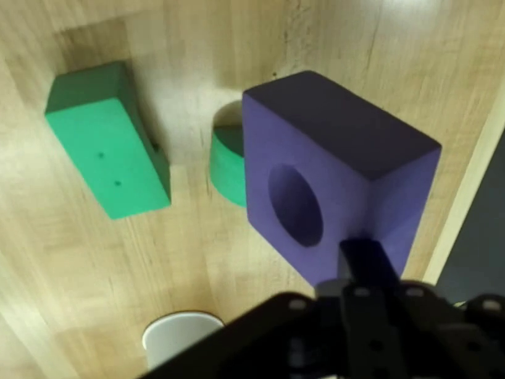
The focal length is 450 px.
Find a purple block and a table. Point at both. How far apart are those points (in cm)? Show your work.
Purple block: at (334, 175), depth: about 16.0 cm
Table: at (133, 266), depth: about 34.8 cm
Gap across the image: about 14.2 cm
Depth gap = 34.8 - 16.0 = 18.8 cm
Straight-line distance = sqrt(gap across the image^2 + depth gap^2) = sqrt(14.2^2 + 18.8^2) = 23.6 cm
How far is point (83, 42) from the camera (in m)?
0.227
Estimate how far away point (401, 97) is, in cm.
29.5
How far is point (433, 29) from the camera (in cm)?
26.6
